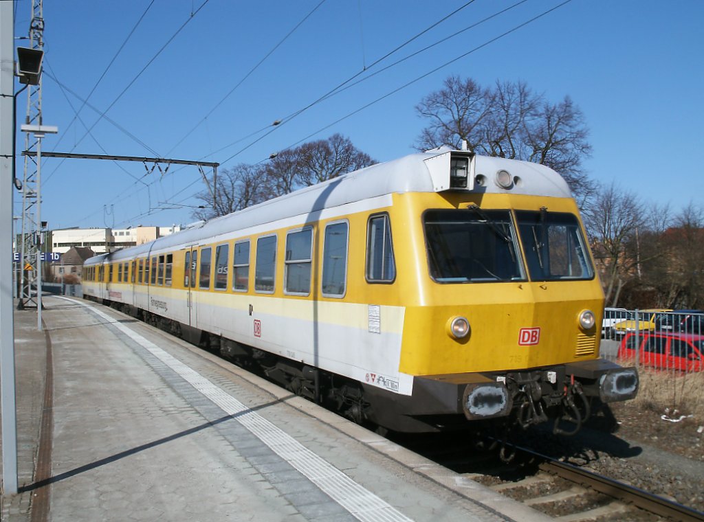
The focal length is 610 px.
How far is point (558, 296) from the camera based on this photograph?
6.35m

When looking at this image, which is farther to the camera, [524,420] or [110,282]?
[110,282]

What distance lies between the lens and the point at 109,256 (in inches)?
1201

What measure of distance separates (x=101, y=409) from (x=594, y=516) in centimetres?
598

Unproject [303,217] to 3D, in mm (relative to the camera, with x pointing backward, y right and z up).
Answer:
(-8250, -652, 587)

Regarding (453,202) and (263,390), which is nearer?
(453,202)

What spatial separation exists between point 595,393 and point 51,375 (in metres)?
8.95

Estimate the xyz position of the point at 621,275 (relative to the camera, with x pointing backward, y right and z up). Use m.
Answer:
(-33.88, 14.87, -0.78)

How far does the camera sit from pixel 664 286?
109 ft

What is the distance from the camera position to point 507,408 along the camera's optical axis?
5535 mm

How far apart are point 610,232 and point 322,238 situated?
31.9 metres

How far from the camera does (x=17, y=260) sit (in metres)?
35.4

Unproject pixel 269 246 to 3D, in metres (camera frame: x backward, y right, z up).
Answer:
(-9.34, -1.25, 0.23)

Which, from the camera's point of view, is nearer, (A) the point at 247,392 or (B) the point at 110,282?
(A) the point at 247,392

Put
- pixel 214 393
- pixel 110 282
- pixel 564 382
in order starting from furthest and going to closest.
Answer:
1. pixel 110 282
2. pixel 214 393
3. pixel 564 382

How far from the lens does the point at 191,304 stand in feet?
46.3

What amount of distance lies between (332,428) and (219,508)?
2395 mm

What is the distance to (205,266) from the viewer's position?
13.1 meters

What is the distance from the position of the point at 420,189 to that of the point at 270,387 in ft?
15.7

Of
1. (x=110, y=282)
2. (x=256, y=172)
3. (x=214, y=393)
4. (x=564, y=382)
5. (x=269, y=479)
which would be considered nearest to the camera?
(x=269, y=479)

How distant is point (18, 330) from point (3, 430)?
16393 millimetres

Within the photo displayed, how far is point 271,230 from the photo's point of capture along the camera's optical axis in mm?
9352

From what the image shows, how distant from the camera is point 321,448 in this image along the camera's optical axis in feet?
20.3
